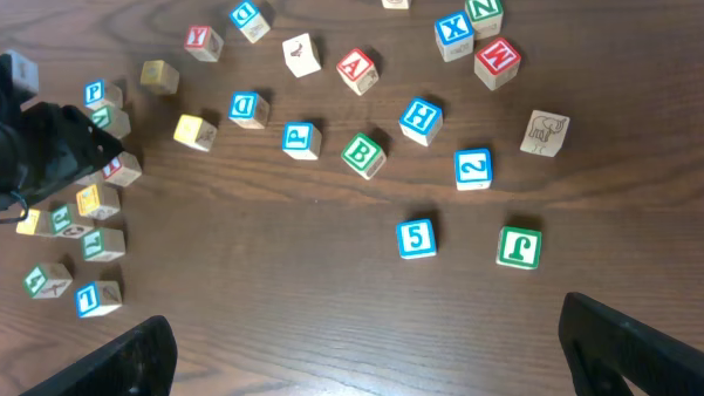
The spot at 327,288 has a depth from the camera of 37.5 centimeters.
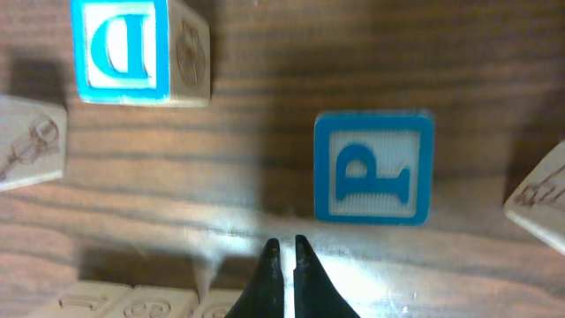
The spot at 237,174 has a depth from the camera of 11.2 centimeters.
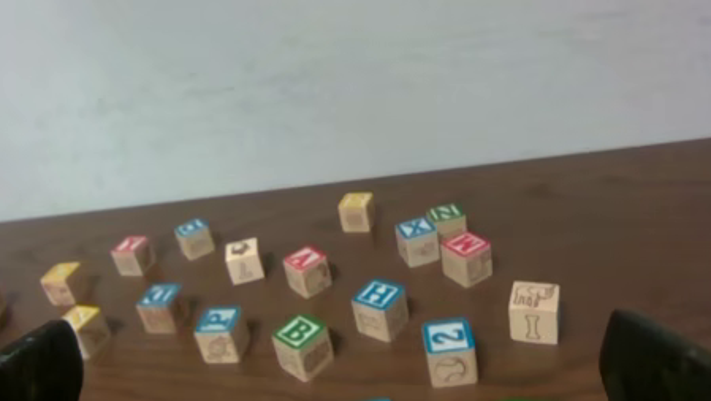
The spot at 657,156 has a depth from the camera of 56.5 centimeters.
